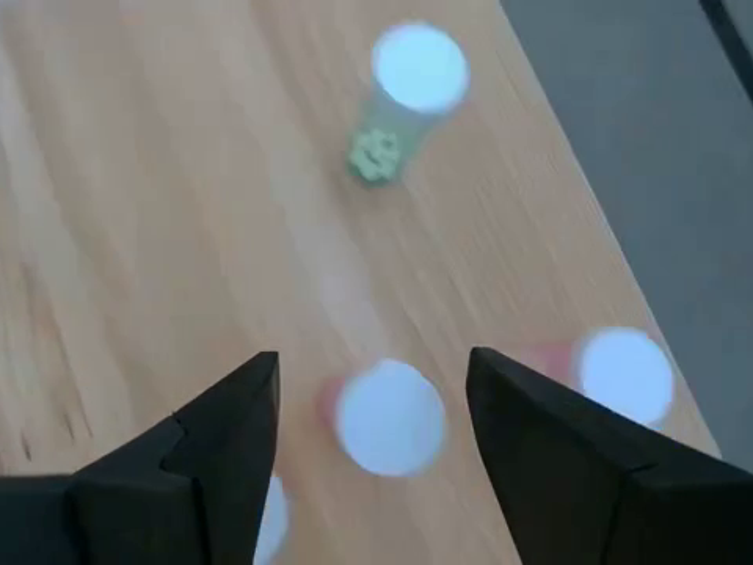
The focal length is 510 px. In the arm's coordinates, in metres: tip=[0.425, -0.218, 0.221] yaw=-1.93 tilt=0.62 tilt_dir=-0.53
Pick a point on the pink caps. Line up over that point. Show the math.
Pink caps: at (391, 416)
Where the gripper would land: (363, 377)
Error right in the image ≈ 0.007 m
Error up in the image ≈ -0.010 m
Image right, in the arm's axes = (cos(yaw), sin(yaw)) = (cos(-1.93), sin(-1.93)) = (-0.352, -0.936)
Image up, in the arm's axes = (-sin(yaw), cos(yaw)) = (0.936, -0.352)
Move = error right × image right + error up × image up = 0.007 × (-0.352, -0.936) + (-0.010) × (0.936, -0.352) = (-0.012, -0.003) m
New position = tip + move = (0.425, -0.218) + (-0.012, -0.003) = (0.413, -0.221) m
Distance to move = √((-0.012)² + (-0.003)²) = 0.012 m
Lined up before moving (within 0.02 m)? 0.012 < 0.02, so yes
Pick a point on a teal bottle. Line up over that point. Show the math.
Teal bottle: at (402, 96)
Where the gripper would land: (363, 377)
Error right in the image ≈ 0.011 m
Error up in the image ≈ 0.075 m
Image right, in the arm's axes = (cos(yaw), sin(yaw)) = (cos(-1.93), sin(-1.93)) = (-0.352, -0.936)
Image up, in the arm's axes = (-sin(yaw), cos(yaw)) = (0.936, -0.352)
Move = error right × image right + error up × image up = 0.011 × (-0.352, -0.936) + 0.075 × (0.936, -0.352) = (0.066, -0.037) m
New position = tip + move = (0.425, -0.218) + (0.066, -0.037) = (0.491, -0.255) m
Distance to move = √(0.066² + (-0.037)²) = 0.076 m
Lined up before moving (within 0.02 m)? 0.076 ≥ 0.02, so no
